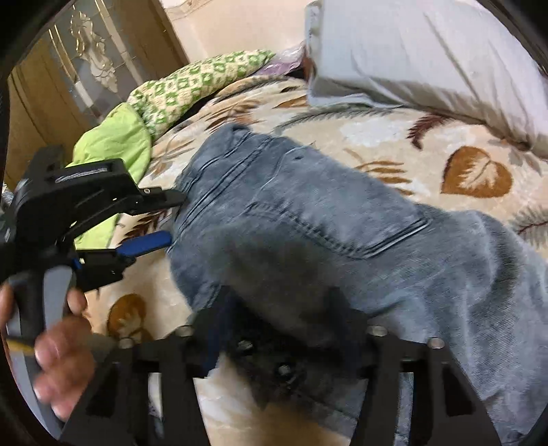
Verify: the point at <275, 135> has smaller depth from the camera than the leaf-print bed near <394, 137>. No
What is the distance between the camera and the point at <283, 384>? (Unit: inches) 4.4 inches
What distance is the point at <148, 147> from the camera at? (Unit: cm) 40.5 centimeters
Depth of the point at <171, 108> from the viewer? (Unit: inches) 17.3 inches
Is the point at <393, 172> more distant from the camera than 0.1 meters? Yes
